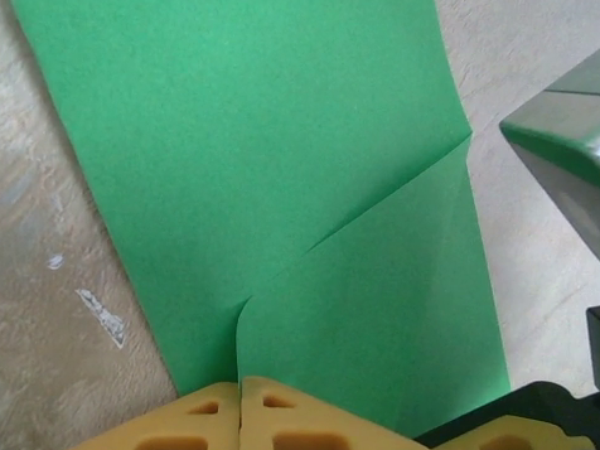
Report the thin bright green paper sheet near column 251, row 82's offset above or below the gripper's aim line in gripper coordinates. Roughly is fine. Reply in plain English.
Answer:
The TCP, moving up or down in the end effector's frame to center on the thin bright green paper sheet near column 251, row 82, needs to go 6 centimetres up.
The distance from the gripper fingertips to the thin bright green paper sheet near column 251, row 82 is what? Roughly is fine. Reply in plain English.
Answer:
The separation between the fingertips and the thin bright green paper sheet near column 251, row 82 measures 6 centimetres.
